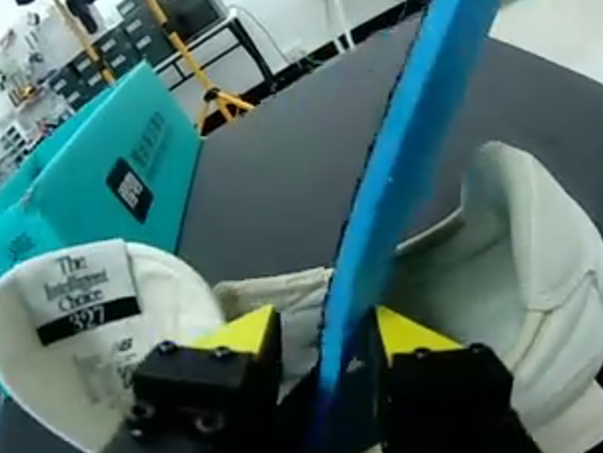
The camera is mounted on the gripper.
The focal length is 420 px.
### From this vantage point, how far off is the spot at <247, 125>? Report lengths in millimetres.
Roughly 595 millimetres

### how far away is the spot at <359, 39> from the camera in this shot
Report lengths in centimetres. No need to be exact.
Roughly 296 centimetres

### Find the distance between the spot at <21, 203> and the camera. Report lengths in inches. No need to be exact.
Roughly 10 inches

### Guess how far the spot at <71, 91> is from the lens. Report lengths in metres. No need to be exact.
Roughly 2.53 metres

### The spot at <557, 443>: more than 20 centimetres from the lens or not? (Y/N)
N

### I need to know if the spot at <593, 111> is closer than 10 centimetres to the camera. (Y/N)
N

